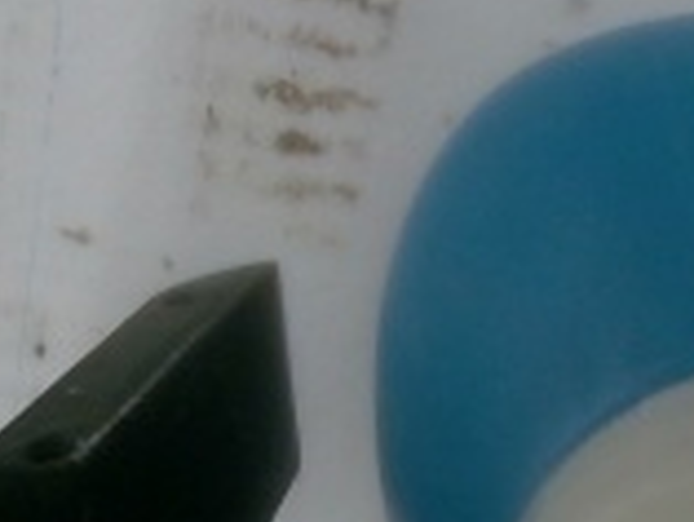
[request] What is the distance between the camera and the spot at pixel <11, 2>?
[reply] It's roughly 24.6 centimetres from the lens.
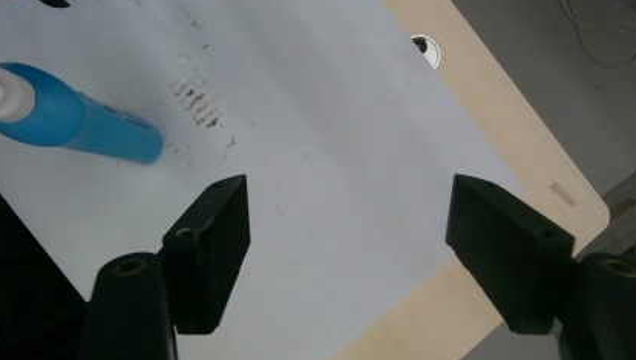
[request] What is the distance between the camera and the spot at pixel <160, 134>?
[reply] It's roughly 38.5 centimetres from the lens.
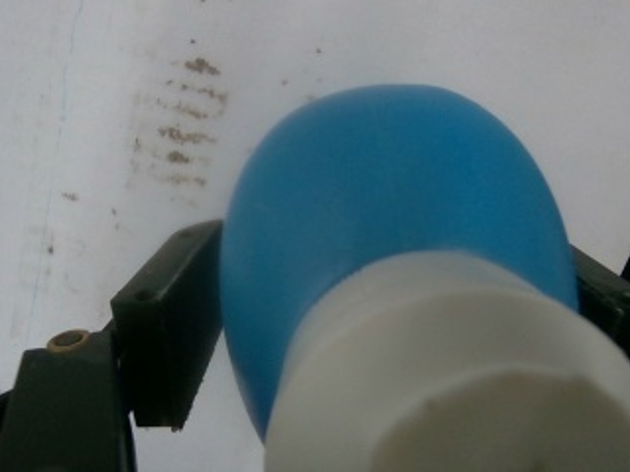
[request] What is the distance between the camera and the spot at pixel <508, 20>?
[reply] It's roughly 19.8 centimetres from the lens.
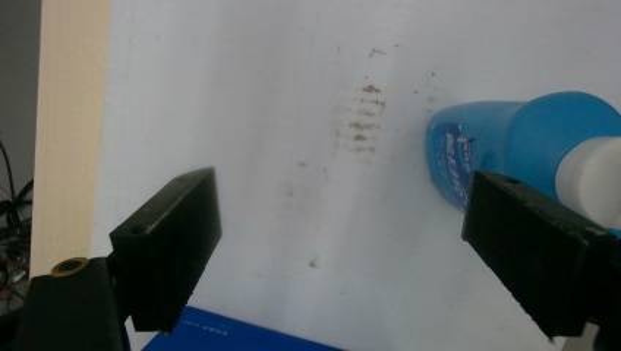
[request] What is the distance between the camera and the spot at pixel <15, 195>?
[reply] It's roughly 113.6 centimetres from the lens.
